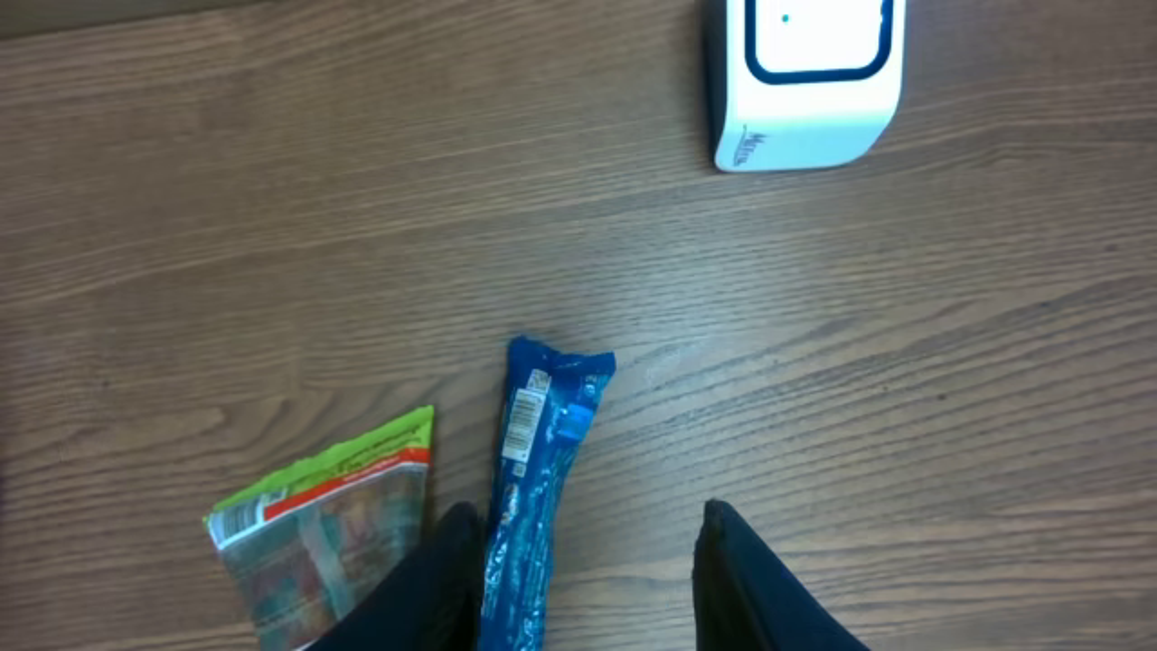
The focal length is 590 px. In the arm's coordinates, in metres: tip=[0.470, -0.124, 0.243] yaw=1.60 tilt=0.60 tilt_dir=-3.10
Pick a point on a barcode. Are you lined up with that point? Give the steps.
Barcode: at (528, 400)
Going straight down, the gripper lands at: (579, 448)
Offset right in the image ≈ -0.027 m
Offset up in the image ≈ 0.025 m
Image right, in the arm's axes = (cos(yaw), sin(yaw)) = (cos(1.60), sin(1.60)) = (-0.029, 1.000)
Image up, in the arm's axes = (-sin(yaw), cos(yaw)) = (-1.000, -0.029)
Move = offset right × image right + offset up × image up = -0.027 × (-0.029, 1.000) + 0.025 × (-1.000, -0.029) = (-0.024, -0.028) m
New position = tip + move = (0.470, -0.124) + (-0.024, -0.028) = (0.446, -0.152) m
Length of the move = √((-0.024)² + (-0.028)²) = 0.037 m
Lined up (within 0.02 m)? 0.037 ≥ 0.02, so no
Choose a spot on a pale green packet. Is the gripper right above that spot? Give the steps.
Pale green packet: at (315, 532)
Going straight down, the gripper lands at: (579, 448)
Offset right in the image ≈ -0.134 m
Offset up in the image ≈ -0.043 m
Image right, in the arm's axes = (cos(yaw), sin(yaw)) = (cos(1.60), sin(1.60)) = (-0.029, 1.000)
Image up, in the arm's axes = (-sin(yaw), cos(yaw)) = (-1.000, -0.029)
Move = offset right × image right + offset up × image up = -0.134 × (-0.029, 1.000) + (-0.043) × (-1.000, -0.029) = (0.047, -0.133) m
New position = tip + move = (0.470, -0.124) + (0.047, -0.133) = (0.517, -0.257) m
Length of the move = √(0.047² + (-0.133)²) = 0.141 m
Lined up (within 0.02 m)? 0.141 ≥ 0.02, so no
